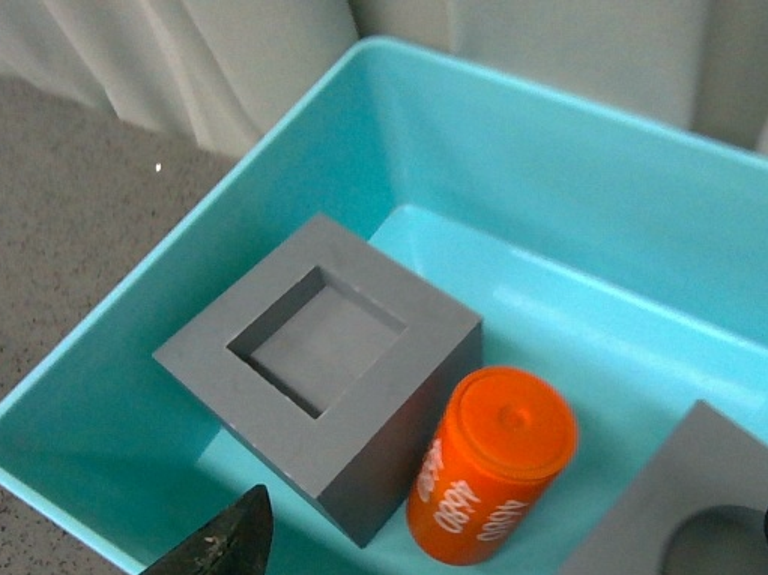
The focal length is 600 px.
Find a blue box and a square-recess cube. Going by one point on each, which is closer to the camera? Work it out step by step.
Blue box: at (653, 266), depth: about 29.7 cm
Square-recess cube: at (331, 356), depth: about 23.3 cm
Depths: 23.3 < 29.7
Answer: square-recess cube
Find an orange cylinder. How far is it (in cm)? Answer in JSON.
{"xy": [505, 439], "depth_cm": 18.1}
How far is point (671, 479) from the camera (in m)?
0.19
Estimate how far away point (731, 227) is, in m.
0.26
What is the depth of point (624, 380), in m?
0.30
